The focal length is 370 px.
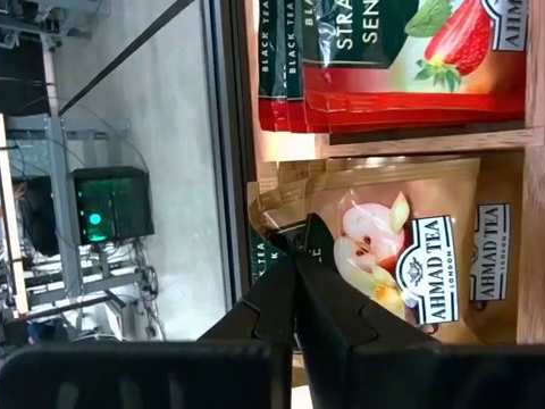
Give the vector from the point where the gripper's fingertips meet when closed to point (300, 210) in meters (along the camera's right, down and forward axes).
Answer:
(0.001, -0.018, 0.000)

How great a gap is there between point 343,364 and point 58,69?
14.440ft

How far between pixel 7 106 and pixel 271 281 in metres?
4.06

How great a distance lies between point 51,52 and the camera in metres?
3.57

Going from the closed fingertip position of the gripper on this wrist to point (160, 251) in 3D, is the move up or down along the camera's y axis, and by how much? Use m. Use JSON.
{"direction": "down", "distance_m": 0.288}

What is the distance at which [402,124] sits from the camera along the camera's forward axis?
0.10 metres

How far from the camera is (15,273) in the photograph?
2158mm

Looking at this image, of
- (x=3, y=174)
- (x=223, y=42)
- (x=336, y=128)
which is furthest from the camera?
(x=3, y=174)

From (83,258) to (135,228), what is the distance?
48.8cm

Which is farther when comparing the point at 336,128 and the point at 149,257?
the point at 149,257

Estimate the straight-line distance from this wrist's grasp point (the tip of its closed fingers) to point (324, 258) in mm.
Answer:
9

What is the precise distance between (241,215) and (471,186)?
158mm

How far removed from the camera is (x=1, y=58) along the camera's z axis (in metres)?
3.17

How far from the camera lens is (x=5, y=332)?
2.35 m

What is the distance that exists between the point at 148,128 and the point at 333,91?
237.4 centimetres

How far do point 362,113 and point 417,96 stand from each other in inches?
0.54

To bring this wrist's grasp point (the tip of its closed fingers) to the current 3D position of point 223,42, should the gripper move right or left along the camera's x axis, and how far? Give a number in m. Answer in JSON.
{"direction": "left", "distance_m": 0.039}

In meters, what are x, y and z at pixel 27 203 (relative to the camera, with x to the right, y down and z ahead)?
(-1.655, -0.004, 2.422)

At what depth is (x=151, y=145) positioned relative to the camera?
7.470 feet

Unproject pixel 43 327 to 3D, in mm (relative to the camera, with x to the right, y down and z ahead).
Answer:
(-2010, 1082, 3136)

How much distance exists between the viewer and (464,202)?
0.356 ft

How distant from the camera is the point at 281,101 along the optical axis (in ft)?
0.40

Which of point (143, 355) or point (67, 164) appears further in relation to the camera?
point (67, 164)

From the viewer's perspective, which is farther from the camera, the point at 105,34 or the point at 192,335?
the point at 105,34

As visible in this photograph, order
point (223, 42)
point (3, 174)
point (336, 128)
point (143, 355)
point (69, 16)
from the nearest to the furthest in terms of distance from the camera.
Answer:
point (143, 355) < point (336, 128) < point (223, 42) < point (3, 174) < point (69, 16)

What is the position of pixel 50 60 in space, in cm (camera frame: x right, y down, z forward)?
(-216.7, -140.1, 351.0)

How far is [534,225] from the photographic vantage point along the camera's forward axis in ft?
0.31
